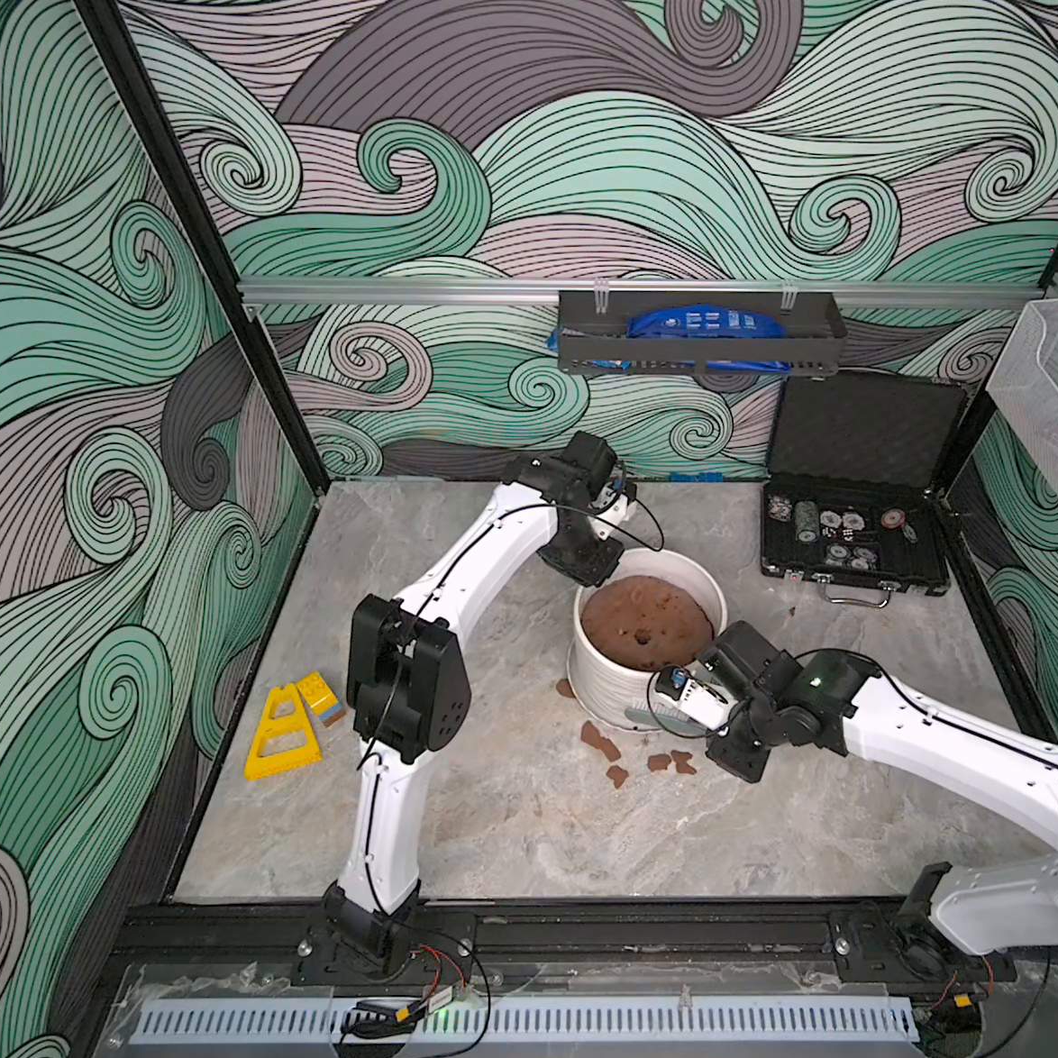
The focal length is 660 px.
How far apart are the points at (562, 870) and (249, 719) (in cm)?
49.2
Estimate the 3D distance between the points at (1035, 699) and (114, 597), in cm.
126.6
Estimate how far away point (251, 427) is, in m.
1.038
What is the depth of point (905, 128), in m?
0.834
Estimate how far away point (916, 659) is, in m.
0.997
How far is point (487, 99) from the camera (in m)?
0.803
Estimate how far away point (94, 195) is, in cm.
72.6
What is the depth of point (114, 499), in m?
0.755
